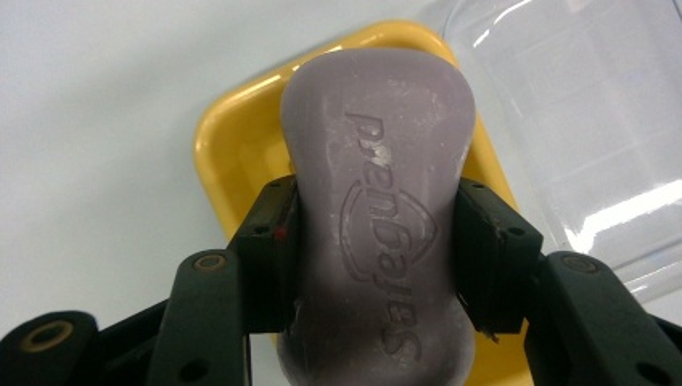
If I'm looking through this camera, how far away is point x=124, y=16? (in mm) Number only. 149
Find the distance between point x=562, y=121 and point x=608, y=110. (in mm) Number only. 18
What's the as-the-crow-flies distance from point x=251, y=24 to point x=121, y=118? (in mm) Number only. 70
